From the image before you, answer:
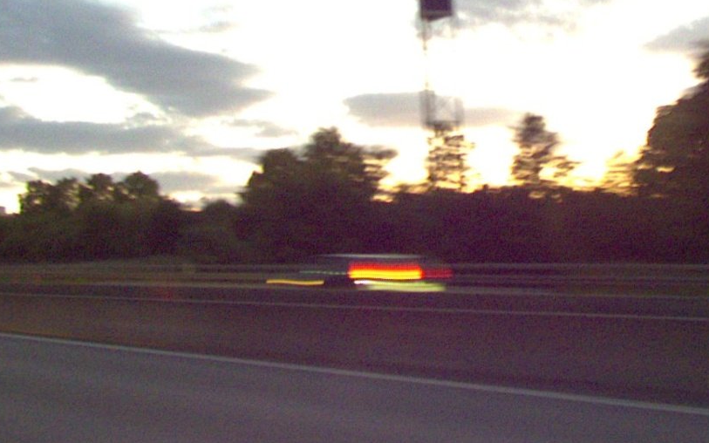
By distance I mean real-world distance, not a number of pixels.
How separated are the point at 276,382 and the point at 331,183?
149 feet

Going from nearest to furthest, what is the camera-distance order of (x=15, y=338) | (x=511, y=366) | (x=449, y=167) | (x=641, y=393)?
(x=641, y=393) → (x=511, y=366) → (x=15, y=338) → (x=449, y=167)

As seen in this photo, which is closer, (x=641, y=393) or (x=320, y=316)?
(x=641, y=393)

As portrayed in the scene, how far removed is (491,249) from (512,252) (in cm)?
162

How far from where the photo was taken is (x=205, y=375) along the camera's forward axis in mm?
12053

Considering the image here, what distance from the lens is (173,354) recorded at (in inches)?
599

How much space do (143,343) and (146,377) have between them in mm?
4690

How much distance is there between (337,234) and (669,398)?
157 ft

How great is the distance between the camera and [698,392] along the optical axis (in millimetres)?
8800

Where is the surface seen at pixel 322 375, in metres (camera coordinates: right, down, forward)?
(-0.42, 2.02, 11.70)

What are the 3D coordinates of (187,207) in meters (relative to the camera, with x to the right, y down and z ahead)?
(-14.78, -1.14, 78.94)

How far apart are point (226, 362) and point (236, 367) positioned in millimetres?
749

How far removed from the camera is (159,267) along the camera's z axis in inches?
2532

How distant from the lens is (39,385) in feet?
37.5

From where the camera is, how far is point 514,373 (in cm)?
1047

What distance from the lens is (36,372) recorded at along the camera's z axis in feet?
41.9

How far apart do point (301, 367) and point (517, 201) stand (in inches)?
1938

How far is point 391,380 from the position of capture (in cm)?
1103

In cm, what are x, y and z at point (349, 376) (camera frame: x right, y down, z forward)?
(-6, 201, 1157)

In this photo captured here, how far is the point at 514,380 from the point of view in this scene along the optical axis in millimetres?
10423

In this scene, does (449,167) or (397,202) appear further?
(449,167)

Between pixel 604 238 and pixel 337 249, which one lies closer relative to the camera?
pixel 604 238

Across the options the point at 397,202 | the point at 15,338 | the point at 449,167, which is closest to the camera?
the point at 15,338
